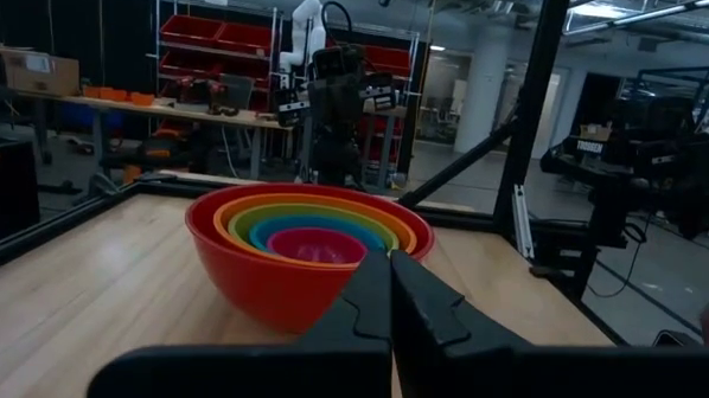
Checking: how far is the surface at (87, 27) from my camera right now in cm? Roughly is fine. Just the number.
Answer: 405
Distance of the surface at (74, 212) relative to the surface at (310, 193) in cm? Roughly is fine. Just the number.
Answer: 37
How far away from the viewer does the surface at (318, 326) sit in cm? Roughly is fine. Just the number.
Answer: 7
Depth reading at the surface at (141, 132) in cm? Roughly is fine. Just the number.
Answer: 341
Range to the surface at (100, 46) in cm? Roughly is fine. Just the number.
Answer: 409
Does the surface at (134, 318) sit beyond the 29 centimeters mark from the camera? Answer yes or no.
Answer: yes
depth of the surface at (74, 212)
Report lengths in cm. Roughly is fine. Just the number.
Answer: 58
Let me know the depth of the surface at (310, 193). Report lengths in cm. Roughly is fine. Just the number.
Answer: 51
